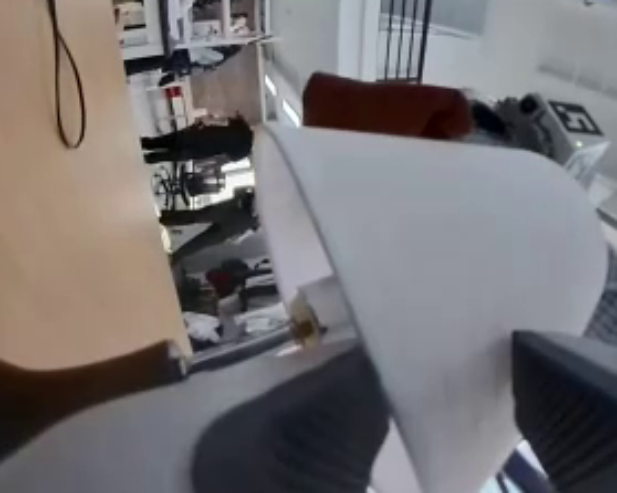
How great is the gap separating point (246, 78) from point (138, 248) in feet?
18.950

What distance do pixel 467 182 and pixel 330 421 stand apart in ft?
0.311

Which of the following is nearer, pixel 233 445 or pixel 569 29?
pixel 233 445

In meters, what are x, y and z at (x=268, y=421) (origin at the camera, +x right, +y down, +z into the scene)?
(-0.011, 0.041, 0.080)

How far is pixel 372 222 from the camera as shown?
0.107 m

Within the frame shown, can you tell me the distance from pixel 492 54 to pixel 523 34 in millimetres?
570

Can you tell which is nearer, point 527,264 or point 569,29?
point 527,264

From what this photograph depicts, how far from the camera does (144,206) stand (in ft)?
2.267

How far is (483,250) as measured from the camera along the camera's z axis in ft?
0.353

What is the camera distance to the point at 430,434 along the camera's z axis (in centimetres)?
9.9

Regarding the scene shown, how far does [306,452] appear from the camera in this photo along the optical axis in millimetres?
91

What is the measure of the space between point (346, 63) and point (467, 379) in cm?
390.2

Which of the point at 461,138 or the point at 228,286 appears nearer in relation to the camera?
the point at 461,138

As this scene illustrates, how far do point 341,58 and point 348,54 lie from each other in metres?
0.091

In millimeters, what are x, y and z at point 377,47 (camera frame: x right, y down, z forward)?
(650, -2243, 3312)

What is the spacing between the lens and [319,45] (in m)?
3.709

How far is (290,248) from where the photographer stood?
20.1cm

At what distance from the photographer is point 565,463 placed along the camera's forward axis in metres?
0.079

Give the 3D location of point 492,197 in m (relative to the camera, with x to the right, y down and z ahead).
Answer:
(0.070, -0.017, 0.115)

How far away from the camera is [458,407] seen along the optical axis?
0.102 meters

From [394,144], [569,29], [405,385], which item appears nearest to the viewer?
[405,385]

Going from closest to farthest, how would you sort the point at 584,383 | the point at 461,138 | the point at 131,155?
the point at 584,383 < the point at 461,138 < the point at 131,155

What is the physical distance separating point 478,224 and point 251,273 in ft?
14.741
